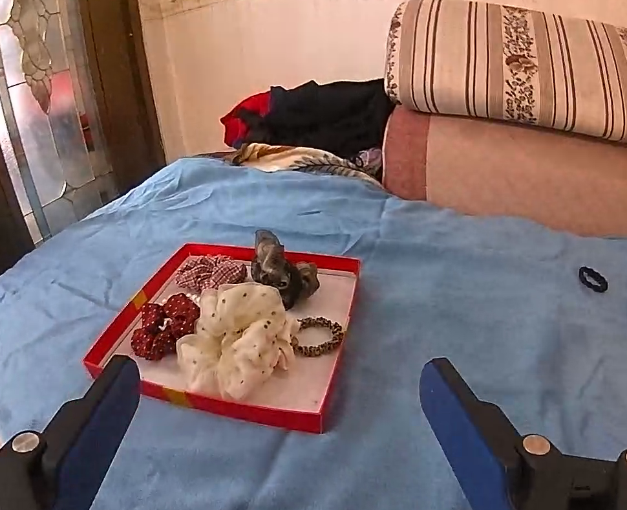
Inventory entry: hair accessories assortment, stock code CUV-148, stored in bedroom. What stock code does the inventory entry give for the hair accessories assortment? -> The stock code is CUV-148.
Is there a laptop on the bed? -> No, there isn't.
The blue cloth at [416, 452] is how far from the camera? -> 30.4 centimetres
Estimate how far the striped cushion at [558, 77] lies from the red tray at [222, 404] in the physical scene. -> 74.8 centimetres
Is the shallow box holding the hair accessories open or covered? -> It is open, with no lid on top.
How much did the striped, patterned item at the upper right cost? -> The photo can't tell us its price.
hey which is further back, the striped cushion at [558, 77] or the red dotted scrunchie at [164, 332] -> the striped cushion
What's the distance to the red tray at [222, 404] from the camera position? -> 33.2 centimetres
